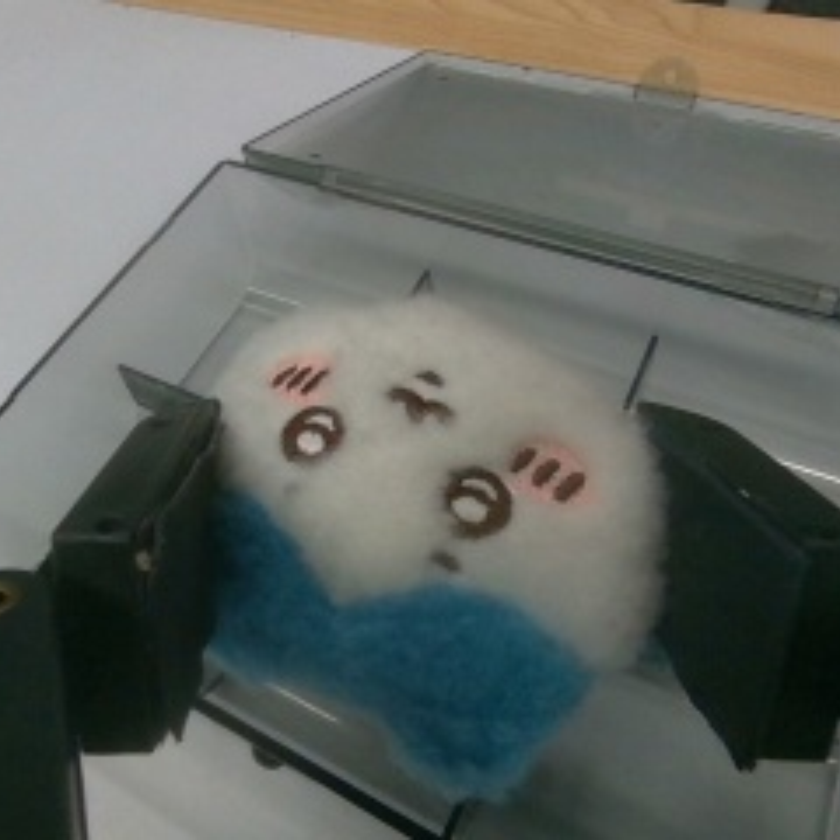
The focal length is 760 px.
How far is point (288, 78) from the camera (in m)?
0.307
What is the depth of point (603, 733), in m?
0.154
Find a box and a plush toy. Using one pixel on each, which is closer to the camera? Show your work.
Box: at (610, 253), depth ≈ 17.3 cm
Plush toy: at (439, 516), depth ≈ 7.2 cm
Compare the depths: 7.2 < 17.3
Closer to the camera: plush toy
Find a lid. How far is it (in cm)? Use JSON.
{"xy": [810, 215], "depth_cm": 22.5}
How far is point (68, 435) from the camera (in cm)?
18.6
